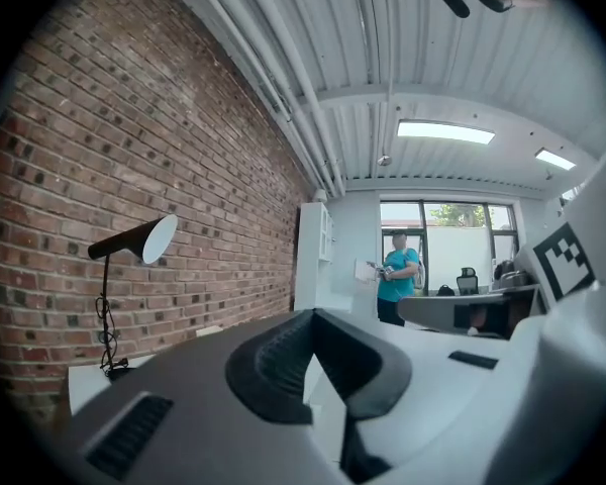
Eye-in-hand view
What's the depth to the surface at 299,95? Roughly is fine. I'd estimate 110cm.
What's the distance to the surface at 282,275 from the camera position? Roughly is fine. About 152cm from the camera.
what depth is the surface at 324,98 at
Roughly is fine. About 106cm.
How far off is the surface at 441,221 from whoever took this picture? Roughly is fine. That's 247cm.
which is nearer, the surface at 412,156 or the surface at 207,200 The surface at 207,200 is in front.
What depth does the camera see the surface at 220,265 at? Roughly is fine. Roughly 82cm.
